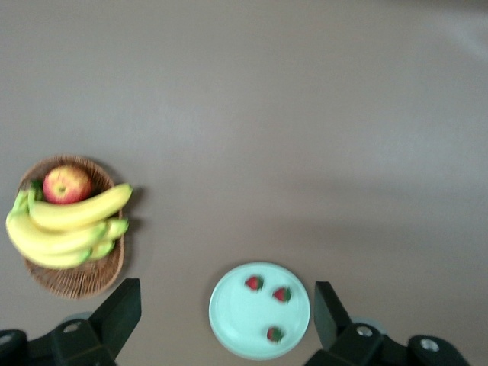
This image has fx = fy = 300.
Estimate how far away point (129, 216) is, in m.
0.592
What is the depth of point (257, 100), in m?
0.559
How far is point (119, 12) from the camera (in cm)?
54.5
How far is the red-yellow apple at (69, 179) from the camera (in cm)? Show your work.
Real size ≈ 7.0 cm
Endpoints: (69, 165), (69, 203)
Size in pixels = 203 − 165 = 38 px
Depth = focal length × real size / size in pixels = 300 × 7.0 / 38 = 55.3 cm
